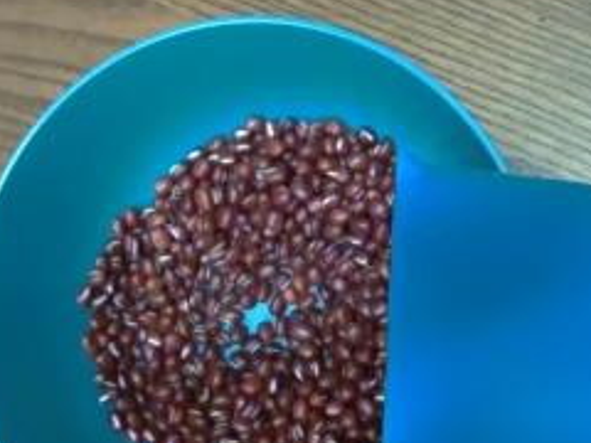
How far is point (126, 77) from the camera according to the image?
0.249 m

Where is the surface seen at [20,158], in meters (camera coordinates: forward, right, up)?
(0.247, -0.079, 0.018)

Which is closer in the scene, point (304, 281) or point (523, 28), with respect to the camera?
point (304, 281)

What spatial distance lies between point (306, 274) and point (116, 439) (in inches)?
3.28

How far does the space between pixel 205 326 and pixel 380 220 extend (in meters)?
0.073

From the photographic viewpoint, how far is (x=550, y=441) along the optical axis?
98mm

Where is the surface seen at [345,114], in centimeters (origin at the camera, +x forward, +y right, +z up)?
(26.9, 1.8, 3.5)

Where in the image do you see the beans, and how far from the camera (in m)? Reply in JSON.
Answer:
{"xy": [240, 343], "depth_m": 0.284}

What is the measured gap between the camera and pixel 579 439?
0.322 feet

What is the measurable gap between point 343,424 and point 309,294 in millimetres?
46

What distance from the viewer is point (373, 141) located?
26.9cm

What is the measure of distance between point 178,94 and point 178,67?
0.013 metres

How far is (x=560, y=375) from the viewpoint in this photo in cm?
10.1

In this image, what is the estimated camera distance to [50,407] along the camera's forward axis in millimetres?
256

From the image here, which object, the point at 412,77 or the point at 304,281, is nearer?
the point at 412,77

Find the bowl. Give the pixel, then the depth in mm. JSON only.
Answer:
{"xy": [28, 343], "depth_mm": 256}

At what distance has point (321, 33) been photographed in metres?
0.228

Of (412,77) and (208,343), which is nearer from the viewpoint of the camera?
(412,77)

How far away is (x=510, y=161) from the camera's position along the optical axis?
31.1 cm

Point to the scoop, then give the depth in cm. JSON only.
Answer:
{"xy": [547, 404], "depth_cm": 10.0}
